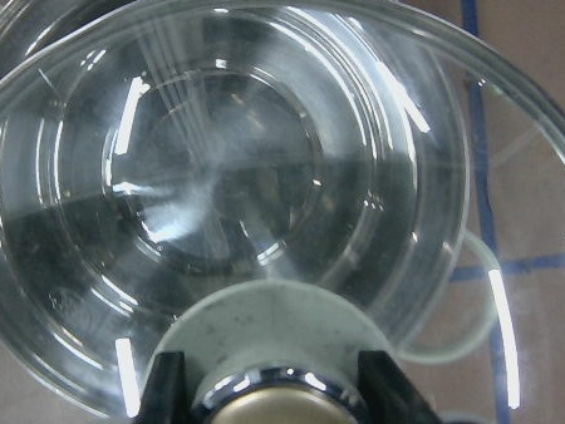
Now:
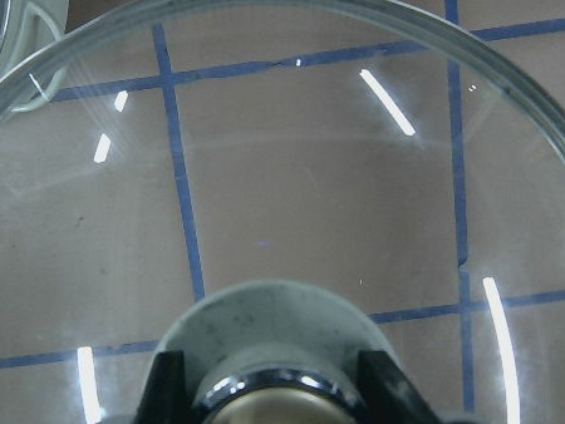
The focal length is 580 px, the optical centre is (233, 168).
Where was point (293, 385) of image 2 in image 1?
moved
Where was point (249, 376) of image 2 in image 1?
moved
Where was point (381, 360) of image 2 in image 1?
on the gripper
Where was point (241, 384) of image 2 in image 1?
moved
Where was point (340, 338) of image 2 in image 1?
moved
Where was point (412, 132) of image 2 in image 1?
out of view
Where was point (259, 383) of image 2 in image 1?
moved
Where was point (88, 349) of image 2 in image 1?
out of view
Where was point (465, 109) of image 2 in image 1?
out of view
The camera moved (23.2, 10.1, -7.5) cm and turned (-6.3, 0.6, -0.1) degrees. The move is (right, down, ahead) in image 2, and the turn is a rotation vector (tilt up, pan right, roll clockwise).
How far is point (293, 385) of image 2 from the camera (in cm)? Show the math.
In image 1: it moved, so can't triangulate
Depth by eye ≈ 12.4 cm
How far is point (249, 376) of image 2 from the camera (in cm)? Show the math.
In image 1: it moved, so can't triangulate
Depth by eye ≈ 12.5 cm
